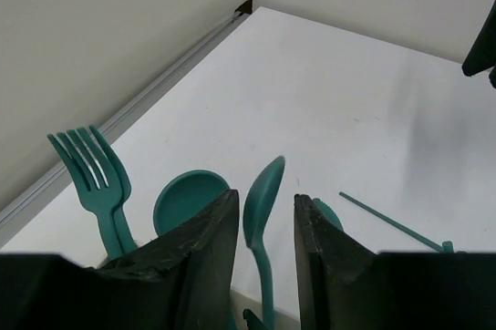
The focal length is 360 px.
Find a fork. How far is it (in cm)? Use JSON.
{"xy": [99, 195], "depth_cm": 19.0}
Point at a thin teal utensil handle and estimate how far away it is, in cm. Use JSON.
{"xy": [377, 213], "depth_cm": 45.4}
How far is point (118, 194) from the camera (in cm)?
19.4
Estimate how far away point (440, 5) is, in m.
0.69
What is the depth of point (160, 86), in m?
0.60
